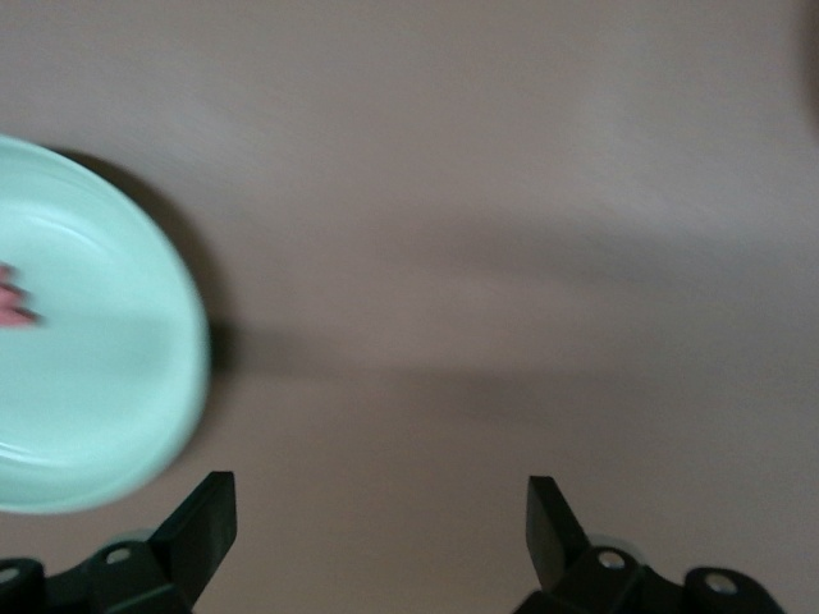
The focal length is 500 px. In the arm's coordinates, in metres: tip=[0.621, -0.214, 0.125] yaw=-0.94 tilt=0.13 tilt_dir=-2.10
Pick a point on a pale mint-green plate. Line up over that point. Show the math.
Pale mint-green plate: at (90, 384)
Where the gripper would land: (384, 374)
Error right in the picture ~ -0.166 m
Error up in the picture ~ 0.002 m
Picture right, in the arm's axes = (cos(yaw), sin(yaw)) = (cos(-0.94), sin(-0.94)) = (0.590, -0.808)
Picture up, in the arm's axes = (-sin(yaw), cos(yaw)) = (0.808, 0.590)
Move = error right * picture right + error up * picture up = -0.166 * (0.590, -0.808) + 0.002 * (0.808, 0.590) = (-0.096, 0.135) m
Target = tip + move = (0.621, -0.214) + (-0.096, 0.135) = (0.525, -0.079) m
Distance to move = sqrt((-0.096)**2 + 0.135**2) = 0.166 m
Lined up already (within 0.02 m)? 0.166 >= 0.02, so no
